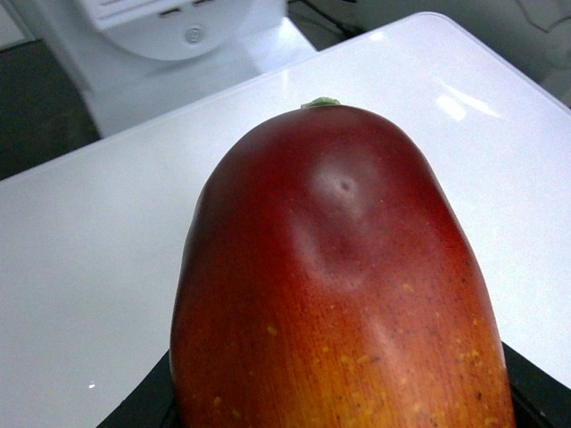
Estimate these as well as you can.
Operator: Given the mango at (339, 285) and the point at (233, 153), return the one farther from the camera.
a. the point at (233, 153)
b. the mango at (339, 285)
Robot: a.
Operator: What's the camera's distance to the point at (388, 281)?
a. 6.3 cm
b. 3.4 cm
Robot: a.
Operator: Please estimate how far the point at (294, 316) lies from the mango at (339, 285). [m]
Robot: 0.009 m
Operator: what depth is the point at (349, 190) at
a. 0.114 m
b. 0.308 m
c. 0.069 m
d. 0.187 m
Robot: c.
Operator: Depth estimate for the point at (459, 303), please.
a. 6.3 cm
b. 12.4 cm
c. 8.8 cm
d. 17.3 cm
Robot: a.
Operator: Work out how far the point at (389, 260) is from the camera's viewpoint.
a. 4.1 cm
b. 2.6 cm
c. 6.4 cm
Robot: c.
